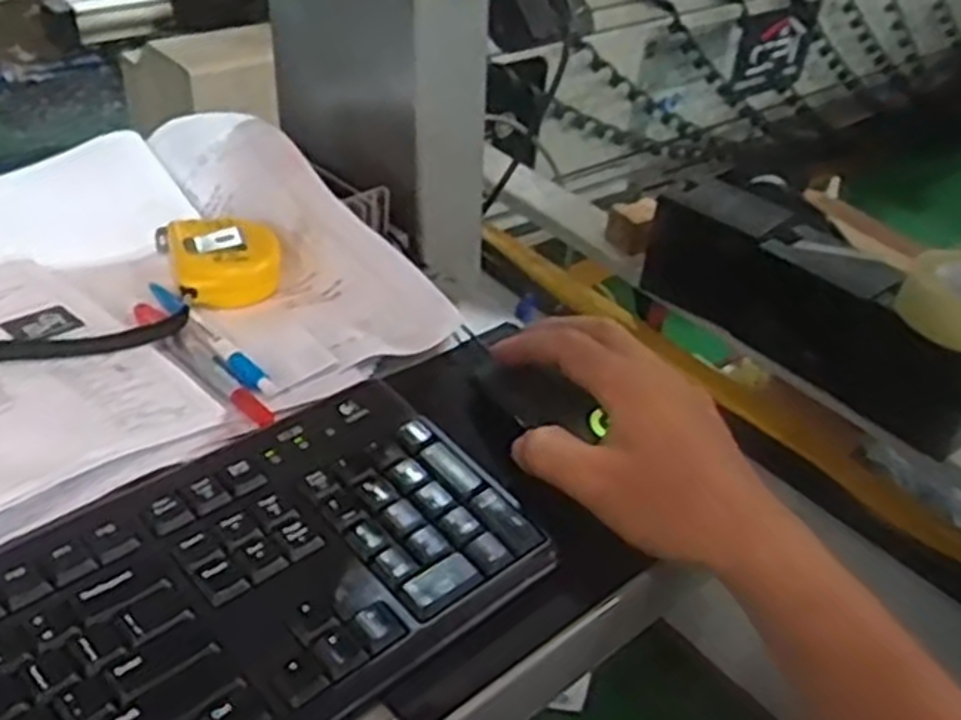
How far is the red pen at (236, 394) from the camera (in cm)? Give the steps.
Edges: (140, 303), (275, 420)
Physical size across the line of sight ≈ 9.5 cm
Apparent size = √((275 − 140)² + (420 − 303)²) = 179 px
Focal length ≈ 970 px
Depth = focal length × physical size / apparent size = 970 × 9.5 / 179 = 51.5 cm
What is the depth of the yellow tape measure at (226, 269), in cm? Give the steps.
Edges: (159, 249), (282, 249)
Physical size across the line of sight ≈ 7.5 cm
Apparent size = 282 − 159 = 123 px
Depth = focal length × physical size / apparent size = 970 × 7.5 / 123 = 59.1 cm
